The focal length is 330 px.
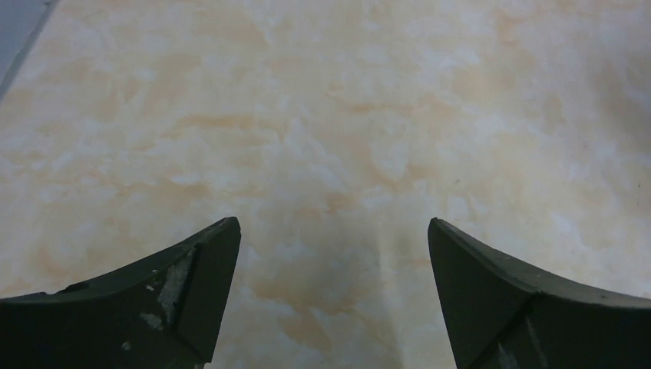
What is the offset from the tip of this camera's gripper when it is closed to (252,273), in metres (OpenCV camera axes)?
(-0.043, 0.029, 0.031)

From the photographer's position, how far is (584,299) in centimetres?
6.4

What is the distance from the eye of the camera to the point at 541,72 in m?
0.253

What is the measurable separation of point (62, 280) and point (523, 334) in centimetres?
21.3

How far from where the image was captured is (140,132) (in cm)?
21.6

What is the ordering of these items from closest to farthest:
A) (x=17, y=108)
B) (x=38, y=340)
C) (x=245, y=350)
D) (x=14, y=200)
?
(x=38, y=340) < (x=245, y=350) < (x=14, y=200) < (x=17, y=108)

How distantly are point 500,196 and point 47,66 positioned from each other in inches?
12.84

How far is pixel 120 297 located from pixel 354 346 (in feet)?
0.415

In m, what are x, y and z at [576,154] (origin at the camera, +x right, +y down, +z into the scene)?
(0.166, -0.020, 0.222)

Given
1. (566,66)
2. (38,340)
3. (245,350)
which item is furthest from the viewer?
(566,66)

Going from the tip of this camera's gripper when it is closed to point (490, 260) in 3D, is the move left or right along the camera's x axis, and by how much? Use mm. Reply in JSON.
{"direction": "right", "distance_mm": 46}

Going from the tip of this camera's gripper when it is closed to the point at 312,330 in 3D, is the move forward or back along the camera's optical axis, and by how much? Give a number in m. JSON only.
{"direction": "forward", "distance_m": 0.020}

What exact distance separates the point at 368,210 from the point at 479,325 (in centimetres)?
10.9

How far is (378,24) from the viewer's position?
0.884 feet

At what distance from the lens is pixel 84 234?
18.6 cm

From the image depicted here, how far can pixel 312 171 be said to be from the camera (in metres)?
0.209

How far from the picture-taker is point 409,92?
240mm

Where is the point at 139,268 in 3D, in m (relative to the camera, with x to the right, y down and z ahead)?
(-0.052, 0.023, 0.089)

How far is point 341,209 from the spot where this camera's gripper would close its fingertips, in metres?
0.050

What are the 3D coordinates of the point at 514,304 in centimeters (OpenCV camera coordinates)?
(4.2, 2.8, 7.6)

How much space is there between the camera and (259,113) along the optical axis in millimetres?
227

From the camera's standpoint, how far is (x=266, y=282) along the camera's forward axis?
178mm

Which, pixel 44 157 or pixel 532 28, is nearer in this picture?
pixel 44 157

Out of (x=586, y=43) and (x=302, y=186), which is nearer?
(x=302, y=186)

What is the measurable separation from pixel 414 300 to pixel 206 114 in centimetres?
17.5

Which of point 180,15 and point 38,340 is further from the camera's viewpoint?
point 180,15

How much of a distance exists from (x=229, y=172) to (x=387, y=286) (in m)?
0.116
